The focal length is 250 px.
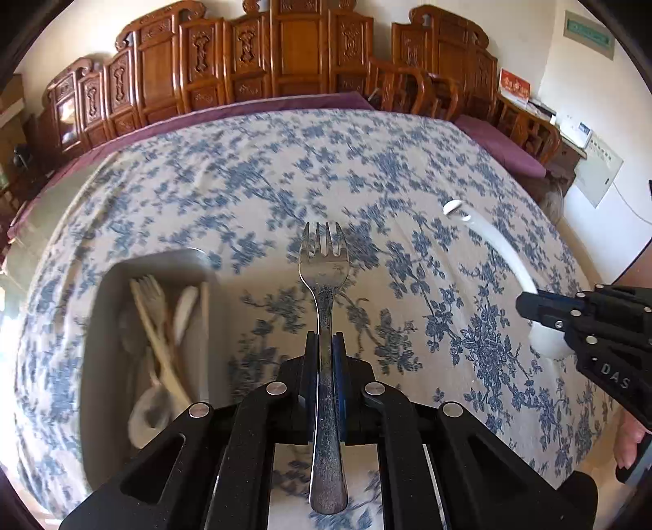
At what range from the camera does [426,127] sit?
1.680 ft

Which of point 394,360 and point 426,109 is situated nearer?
point 394,360

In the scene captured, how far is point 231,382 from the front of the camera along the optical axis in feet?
0.58

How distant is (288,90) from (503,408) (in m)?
1.30

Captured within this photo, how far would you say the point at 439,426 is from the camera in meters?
0.06

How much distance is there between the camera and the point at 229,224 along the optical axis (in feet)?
0.90

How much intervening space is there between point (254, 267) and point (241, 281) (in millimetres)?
19

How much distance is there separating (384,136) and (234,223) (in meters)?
0.36

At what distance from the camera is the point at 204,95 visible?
857 millimetres

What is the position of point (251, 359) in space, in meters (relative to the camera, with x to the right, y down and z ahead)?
(-0.060, 0.067, 0.190)

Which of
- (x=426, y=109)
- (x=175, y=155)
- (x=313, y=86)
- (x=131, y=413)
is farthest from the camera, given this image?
(x=313, y=86)

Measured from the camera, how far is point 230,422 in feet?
0.23

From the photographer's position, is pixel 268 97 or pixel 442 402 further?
pixel 268 97

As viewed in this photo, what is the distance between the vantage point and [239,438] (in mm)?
56

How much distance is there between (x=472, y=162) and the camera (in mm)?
424

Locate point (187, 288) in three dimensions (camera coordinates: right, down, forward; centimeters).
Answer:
(-13.2, 1.1, 21.4)

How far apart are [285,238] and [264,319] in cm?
9.5

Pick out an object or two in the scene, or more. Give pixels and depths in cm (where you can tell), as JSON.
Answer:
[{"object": "floral blue-and-white tablecloth", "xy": [366, 171], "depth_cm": 35.2}, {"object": "grey rectangular utensil tray", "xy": [97, 326]}]
